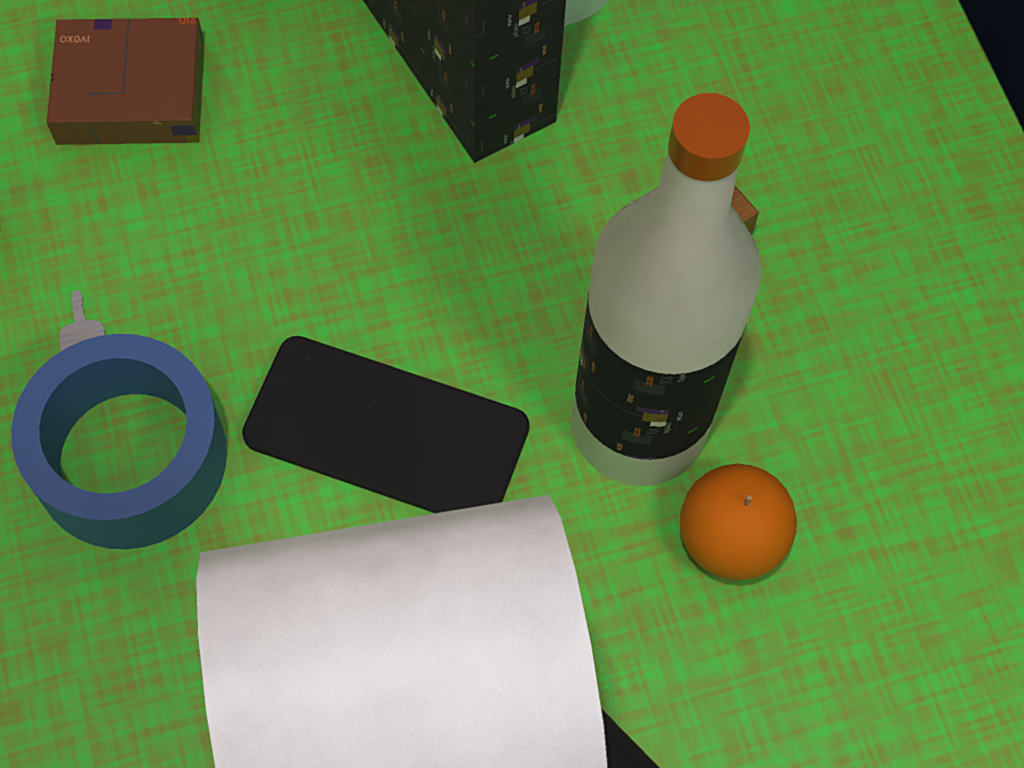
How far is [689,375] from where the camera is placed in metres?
0.761

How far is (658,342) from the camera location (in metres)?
0.729

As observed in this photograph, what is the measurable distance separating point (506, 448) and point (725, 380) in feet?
0.465

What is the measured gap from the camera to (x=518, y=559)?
50.4 cm

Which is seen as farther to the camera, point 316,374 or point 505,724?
point 316,374

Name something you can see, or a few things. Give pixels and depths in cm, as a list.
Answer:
- phone [384,428]: 89.6 cm

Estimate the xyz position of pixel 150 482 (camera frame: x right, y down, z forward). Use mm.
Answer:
(-185, 50, 838)

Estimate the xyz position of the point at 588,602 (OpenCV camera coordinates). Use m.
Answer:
(0.041, 0.116, 0.867)

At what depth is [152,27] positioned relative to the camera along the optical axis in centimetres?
97.8

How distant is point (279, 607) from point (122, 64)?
56.0cm

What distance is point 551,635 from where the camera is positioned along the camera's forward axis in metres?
0.491

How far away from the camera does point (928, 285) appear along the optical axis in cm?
94.8

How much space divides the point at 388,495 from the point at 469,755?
1.323ft

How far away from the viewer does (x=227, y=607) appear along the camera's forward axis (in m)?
0.497

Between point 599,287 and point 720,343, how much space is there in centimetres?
6.1

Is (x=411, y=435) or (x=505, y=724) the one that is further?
(x=411, y=435)

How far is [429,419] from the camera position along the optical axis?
2.949 feet

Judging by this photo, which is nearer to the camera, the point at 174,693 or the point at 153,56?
the point at 174,693
